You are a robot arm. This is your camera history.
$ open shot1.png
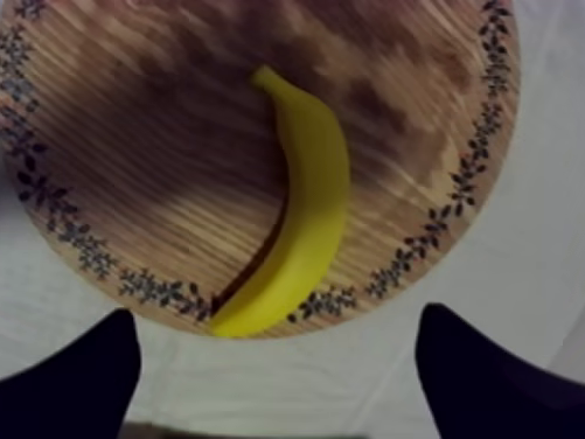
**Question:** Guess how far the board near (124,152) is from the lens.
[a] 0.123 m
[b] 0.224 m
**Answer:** b

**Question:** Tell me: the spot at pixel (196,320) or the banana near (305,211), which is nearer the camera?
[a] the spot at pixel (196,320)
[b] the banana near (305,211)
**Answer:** b

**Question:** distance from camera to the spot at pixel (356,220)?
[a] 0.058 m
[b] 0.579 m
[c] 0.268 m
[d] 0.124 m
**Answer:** c

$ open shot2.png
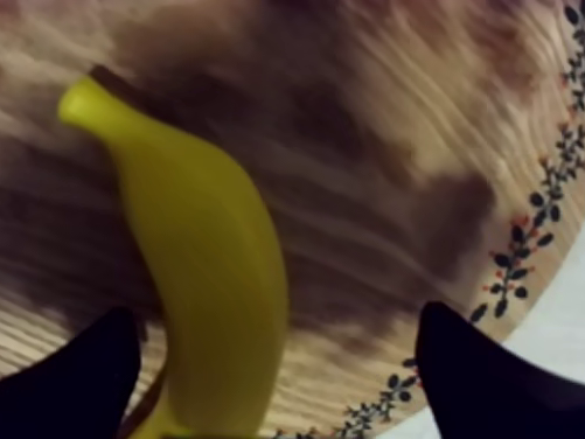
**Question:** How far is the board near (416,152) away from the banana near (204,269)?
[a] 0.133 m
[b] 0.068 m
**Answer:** b

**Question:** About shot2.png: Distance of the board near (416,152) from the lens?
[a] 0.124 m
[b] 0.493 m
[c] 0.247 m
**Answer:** a

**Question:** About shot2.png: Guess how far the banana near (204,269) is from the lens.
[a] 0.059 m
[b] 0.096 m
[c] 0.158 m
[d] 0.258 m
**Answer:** b

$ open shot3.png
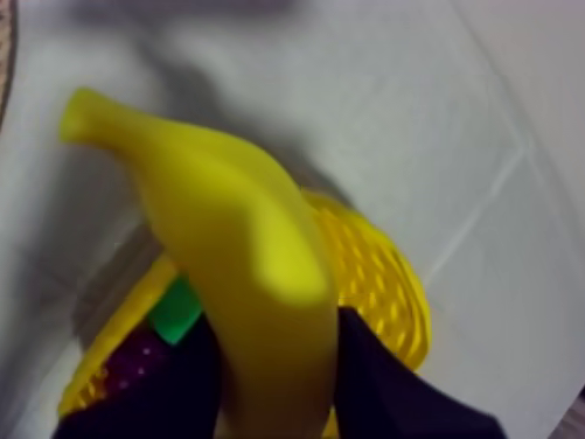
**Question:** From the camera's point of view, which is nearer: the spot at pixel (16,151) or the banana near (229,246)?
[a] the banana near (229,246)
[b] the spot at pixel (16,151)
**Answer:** a

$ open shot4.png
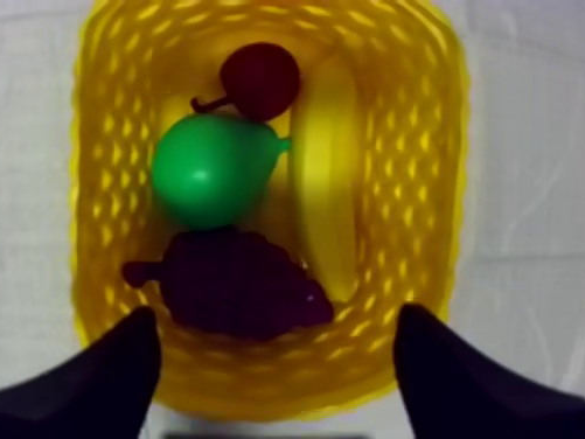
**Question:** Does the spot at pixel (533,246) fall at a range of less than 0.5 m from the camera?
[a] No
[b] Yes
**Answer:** b

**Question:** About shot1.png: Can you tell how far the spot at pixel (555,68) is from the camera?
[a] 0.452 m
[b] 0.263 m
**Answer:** b

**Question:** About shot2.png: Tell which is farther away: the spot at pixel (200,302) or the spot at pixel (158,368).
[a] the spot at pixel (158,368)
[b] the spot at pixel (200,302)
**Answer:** a

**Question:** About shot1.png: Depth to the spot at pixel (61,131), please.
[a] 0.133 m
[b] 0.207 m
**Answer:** b

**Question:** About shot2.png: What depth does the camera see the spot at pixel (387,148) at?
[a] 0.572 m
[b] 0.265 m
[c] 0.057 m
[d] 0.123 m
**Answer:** d

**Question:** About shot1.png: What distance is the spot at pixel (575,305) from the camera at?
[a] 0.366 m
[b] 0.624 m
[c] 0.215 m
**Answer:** a

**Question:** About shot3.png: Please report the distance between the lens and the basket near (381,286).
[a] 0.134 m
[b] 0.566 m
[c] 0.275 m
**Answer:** c

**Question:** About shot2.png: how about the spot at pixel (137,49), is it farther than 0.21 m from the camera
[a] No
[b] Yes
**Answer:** a

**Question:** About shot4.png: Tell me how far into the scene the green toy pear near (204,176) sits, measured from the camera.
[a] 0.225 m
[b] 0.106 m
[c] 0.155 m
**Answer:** a

